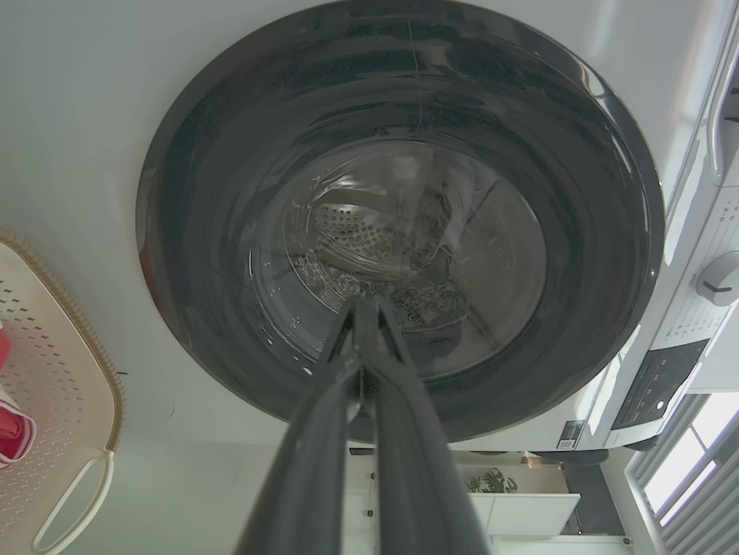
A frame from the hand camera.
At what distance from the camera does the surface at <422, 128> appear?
320 millimetres
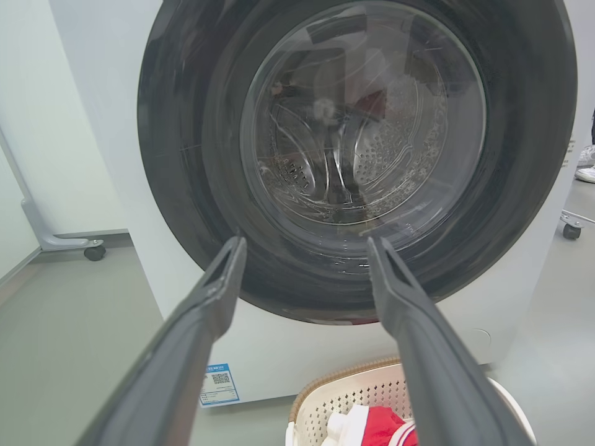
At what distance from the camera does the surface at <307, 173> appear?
416 millimetres
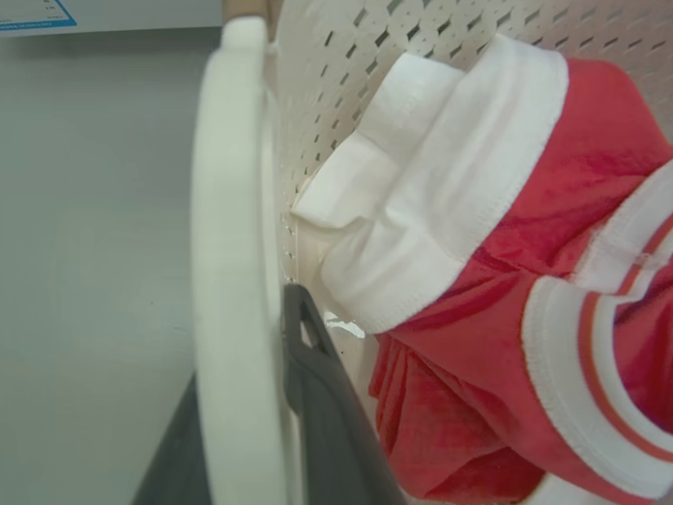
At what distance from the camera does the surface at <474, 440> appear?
150 millimetres
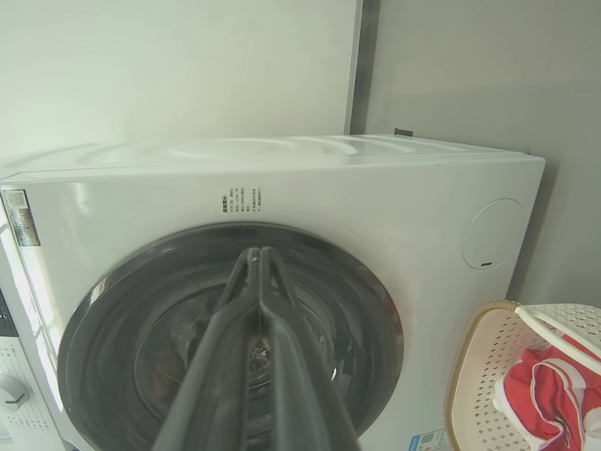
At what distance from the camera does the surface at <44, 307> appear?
378 millimetres
